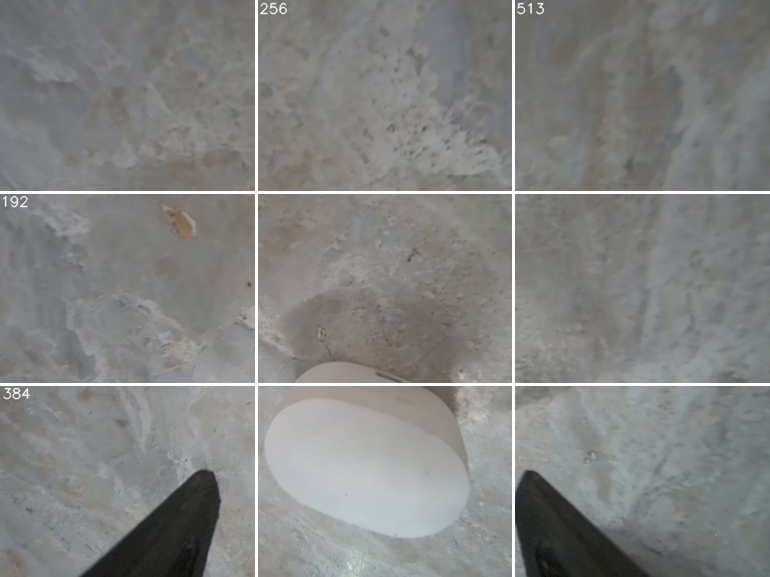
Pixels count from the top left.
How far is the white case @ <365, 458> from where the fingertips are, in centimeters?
1.0 centimeters.

